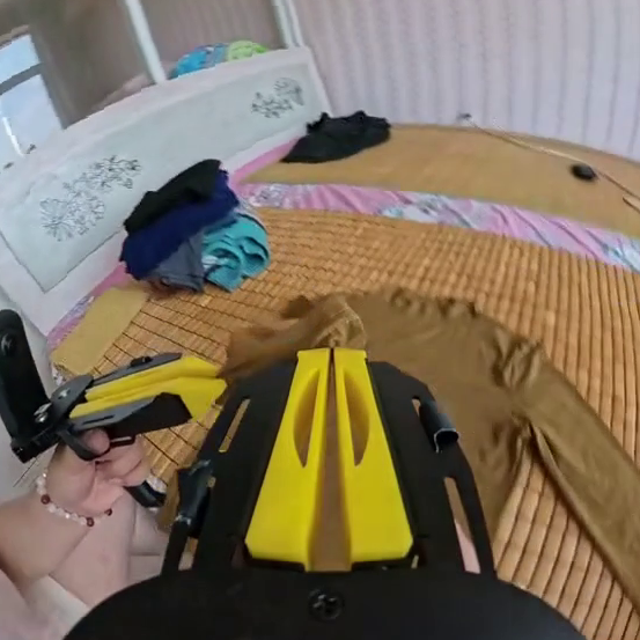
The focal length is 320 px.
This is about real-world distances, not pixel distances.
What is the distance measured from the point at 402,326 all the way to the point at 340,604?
55.1 cm

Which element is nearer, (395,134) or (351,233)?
(351,233)

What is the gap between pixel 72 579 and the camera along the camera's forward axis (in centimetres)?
27.8

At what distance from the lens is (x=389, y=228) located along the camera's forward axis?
2.650 ft

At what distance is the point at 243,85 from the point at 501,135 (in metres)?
1.197

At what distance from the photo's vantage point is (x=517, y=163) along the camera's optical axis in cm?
100.4

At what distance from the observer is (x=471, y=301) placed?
57.1 centimetres

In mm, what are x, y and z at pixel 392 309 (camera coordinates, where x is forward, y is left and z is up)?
(604, -138, 21)

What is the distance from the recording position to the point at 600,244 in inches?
24.57

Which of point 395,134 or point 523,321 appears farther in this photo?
point 395,134

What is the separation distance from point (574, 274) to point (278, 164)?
1.250 metres

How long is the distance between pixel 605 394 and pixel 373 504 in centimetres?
54.8

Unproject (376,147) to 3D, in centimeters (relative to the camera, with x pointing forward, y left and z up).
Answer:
(130.6, -24.4, 75.5)

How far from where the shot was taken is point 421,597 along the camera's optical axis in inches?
1.56

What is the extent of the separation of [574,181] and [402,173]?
0.619 metres

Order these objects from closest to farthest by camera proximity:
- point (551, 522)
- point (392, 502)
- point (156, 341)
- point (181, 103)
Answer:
1. point (392, 502)
2. point (551, 522)
3. point (156, 341)
4. point (181, 103)

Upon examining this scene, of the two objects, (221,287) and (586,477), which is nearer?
(586,477)

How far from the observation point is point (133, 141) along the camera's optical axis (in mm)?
987

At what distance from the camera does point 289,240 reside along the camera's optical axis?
86.4 centimetres

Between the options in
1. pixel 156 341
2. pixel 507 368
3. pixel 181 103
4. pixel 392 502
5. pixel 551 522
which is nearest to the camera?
pixel 392 502

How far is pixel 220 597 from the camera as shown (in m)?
0.040

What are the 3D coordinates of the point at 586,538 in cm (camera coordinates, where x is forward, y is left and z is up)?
(25.8, -33.1, -26.0)

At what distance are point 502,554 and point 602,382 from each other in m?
0.321
